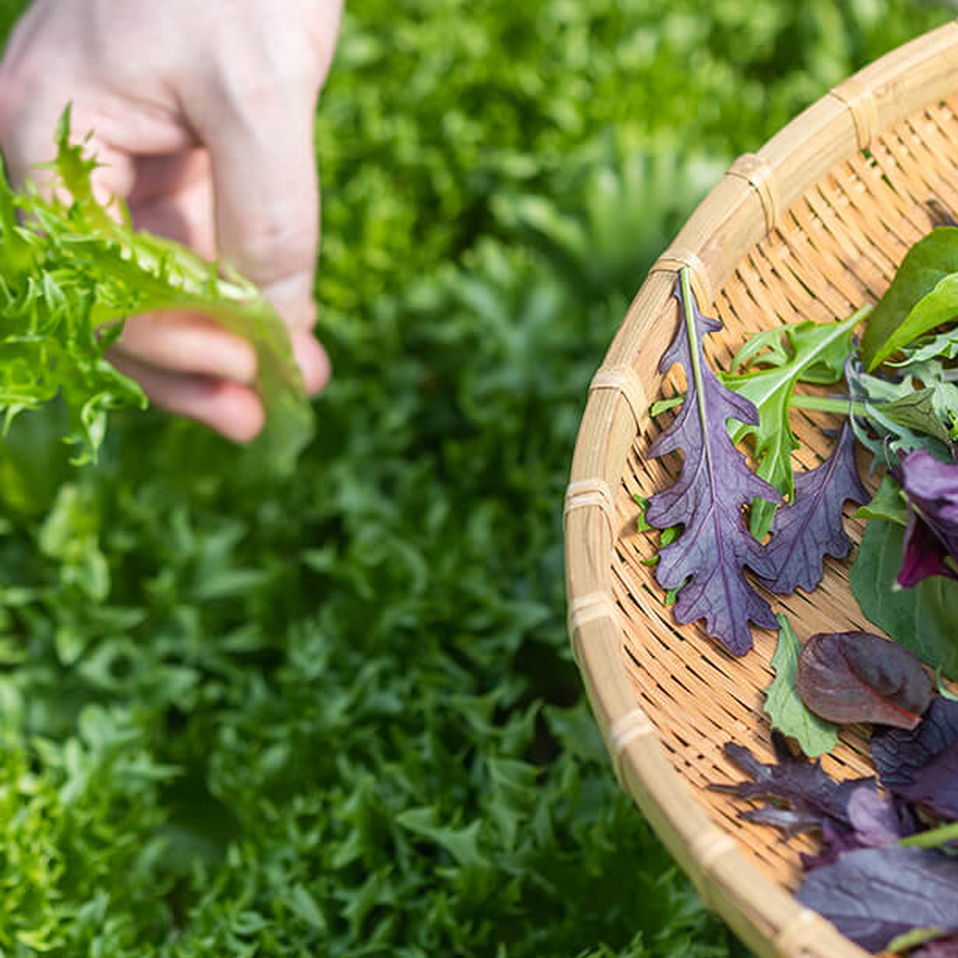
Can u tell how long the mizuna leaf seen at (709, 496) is approx. 10.3 centimeters
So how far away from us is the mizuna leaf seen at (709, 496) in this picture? approx. 65.7 centimeters
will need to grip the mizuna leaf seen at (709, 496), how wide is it approx. 3.4 centimeters
